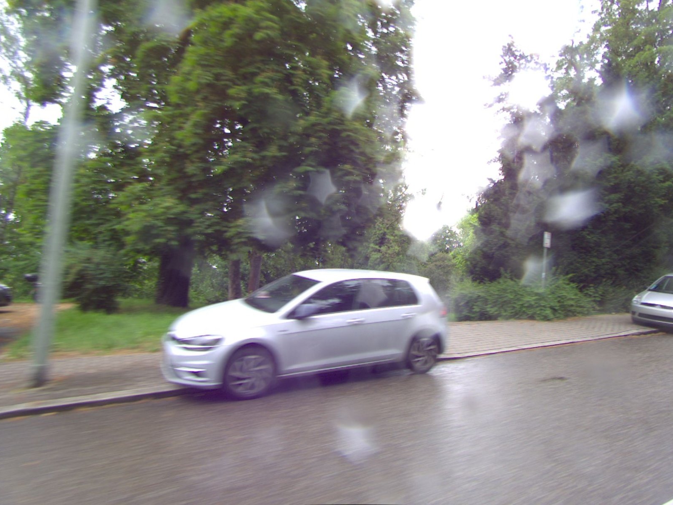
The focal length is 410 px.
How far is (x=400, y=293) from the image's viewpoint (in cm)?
612

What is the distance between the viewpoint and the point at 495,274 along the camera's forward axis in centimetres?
1581

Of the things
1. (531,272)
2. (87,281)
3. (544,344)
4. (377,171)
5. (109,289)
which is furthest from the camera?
(531,272)

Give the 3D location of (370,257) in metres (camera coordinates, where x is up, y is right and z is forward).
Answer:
(-0.55, 3.68, 43.61)

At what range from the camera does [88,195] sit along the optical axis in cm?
1190

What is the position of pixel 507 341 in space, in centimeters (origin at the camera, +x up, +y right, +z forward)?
(-180, 360, 848)

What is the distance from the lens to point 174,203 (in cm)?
1034

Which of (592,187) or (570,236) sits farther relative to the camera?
(570,236)

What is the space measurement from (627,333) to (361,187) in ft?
24.6

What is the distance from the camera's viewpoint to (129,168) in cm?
1274

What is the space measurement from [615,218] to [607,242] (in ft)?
4.44

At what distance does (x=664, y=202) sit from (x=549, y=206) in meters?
5.01

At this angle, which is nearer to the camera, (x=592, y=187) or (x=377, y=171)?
(x=377, y=171)

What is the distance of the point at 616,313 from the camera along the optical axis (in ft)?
42.9

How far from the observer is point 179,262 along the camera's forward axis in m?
15.8

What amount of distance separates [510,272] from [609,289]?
3487mm

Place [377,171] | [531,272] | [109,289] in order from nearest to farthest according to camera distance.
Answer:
[377,171] < [109,289] < [531,272]

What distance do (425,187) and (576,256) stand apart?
3277cm

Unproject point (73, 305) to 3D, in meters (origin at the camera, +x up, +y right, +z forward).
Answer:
(-1.35, -6.92, 11.29)

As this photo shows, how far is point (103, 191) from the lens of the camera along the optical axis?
11869 mm

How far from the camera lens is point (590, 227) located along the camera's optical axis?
12.6 meters

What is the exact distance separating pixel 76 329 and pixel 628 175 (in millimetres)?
14856

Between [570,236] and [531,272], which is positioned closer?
[570,236]
